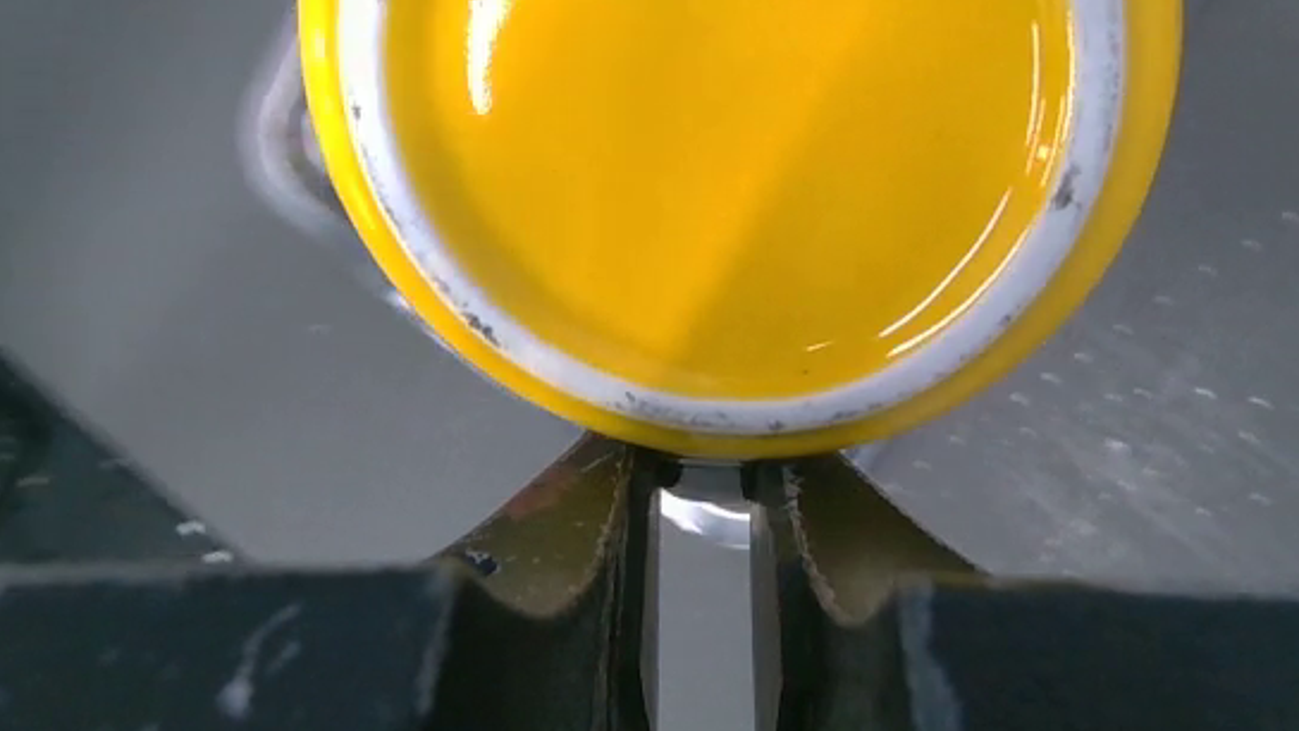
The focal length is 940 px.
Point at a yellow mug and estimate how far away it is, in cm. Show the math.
Location: (743, 3)
Endpoints: (304, 66), (1176, 66)
Apparent size = 1176 − 304 = 872 px
Real size ≈ 8.0 cm
Distance from the camera = focal length × real size / apparent size = 940 × 8.0 / 872 = 8.6 cm
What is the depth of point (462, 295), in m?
0.089
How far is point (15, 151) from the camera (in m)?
0.389
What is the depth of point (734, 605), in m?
0.062
